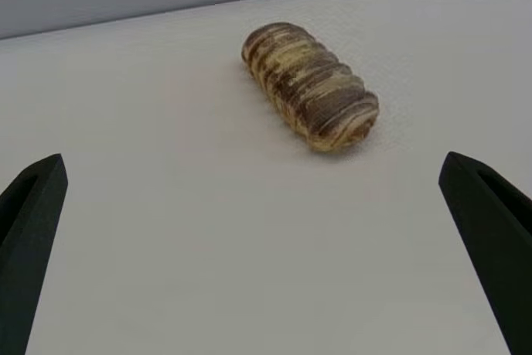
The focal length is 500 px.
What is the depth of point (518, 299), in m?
0.09
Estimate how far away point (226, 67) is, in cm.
49.0
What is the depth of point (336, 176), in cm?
39.9
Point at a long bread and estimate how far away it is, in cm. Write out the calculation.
Pixel: (310, 86)
Edge pixels: (279, 114), (337, 57)
Size in the image = √((337 − 279)² + (114 − 57)²) = 81 px
True size ≈ 6.7 cm
Distance = focal length × true size / size in the image = 500 × 6.7 / 81 = 41.4 cm
